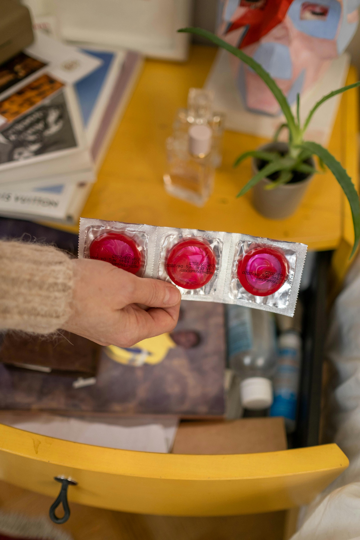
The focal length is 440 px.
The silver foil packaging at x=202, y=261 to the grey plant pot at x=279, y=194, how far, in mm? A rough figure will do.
Approx. 119 millimeters.
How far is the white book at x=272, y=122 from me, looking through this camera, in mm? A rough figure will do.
Approx. 498 millimeters.
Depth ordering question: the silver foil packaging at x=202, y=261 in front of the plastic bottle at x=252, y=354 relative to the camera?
Yes.
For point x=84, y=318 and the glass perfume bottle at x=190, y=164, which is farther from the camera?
The glass perfume bottle at x=190, y=164.
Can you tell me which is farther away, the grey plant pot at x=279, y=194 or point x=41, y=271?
The grey plant pot at x=279, y=194.
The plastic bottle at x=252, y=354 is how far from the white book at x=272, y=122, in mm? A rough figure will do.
Approx. 263 millimeters.
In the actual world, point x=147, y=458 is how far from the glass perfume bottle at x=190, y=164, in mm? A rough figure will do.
Approx. 288 millimeters.
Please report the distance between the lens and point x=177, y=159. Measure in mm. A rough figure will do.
Approx. 475 millimeters.
